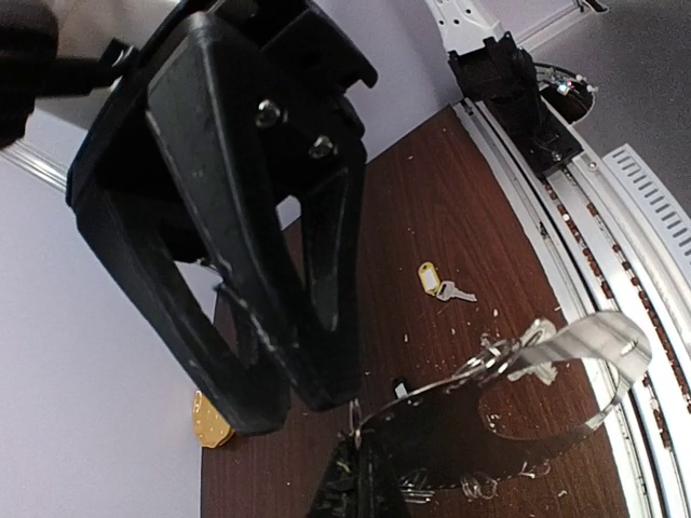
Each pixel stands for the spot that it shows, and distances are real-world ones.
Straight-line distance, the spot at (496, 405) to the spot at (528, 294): 118 mm.
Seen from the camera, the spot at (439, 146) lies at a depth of 544 mm.
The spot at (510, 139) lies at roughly 445 mm from the camera.
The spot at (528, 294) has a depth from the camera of 347 mm.
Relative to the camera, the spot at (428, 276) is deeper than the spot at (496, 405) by 129 mm.
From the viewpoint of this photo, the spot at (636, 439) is 215 mm away.
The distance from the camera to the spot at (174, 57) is 60 mm.
